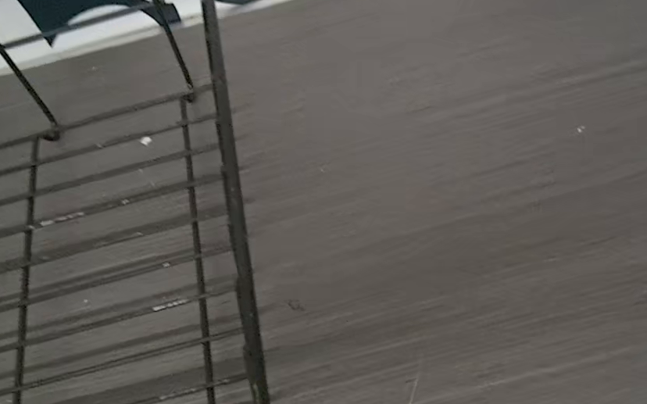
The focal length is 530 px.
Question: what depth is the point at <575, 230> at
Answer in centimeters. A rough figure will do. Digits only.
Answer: 31

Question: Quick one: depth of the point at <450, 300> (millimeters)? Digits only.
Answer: 301

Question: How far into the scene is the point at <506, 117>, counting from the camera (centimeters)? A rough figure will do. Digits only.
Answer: 36

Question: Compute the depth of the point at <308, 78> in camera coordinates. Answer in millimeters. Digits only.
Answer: 412

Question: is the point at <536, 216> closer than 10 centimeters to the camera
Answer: No.

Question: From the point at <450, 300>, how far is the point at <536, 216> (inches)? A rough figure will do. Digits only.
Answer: 3

